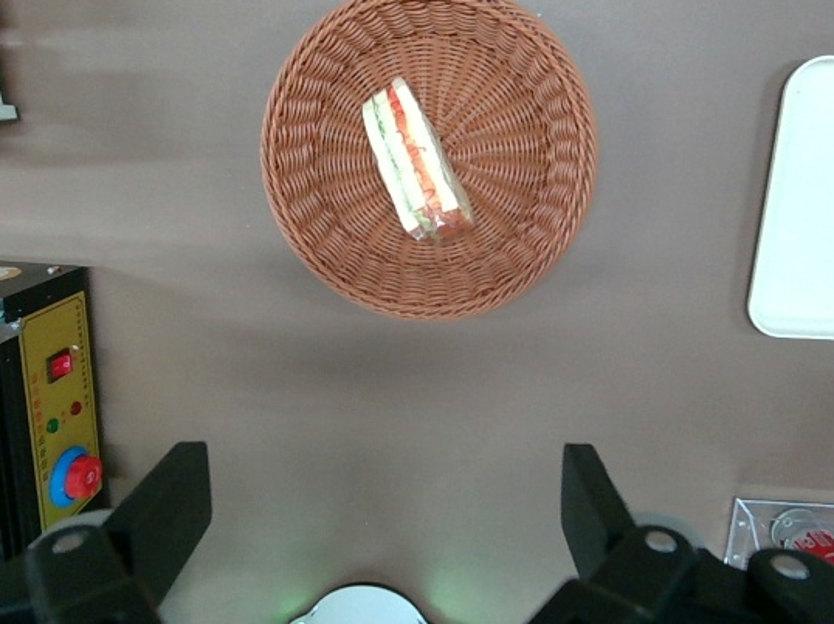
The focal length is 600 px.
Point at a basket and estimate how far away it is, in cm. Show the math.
Pixel: (495, 81)
Opposite edges: (261, 149), (596, 149)
Span in the image = 596 - 261 = 335 px
True span ≈ 29.5 cm
Distance from the camera = focal length · true span / span in the image = 600 · 29.5 / 335 = 52.8 cm
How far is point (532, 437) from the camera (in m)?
0.643
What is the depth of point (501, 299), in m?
0.553
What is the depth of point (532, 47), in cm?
50.9
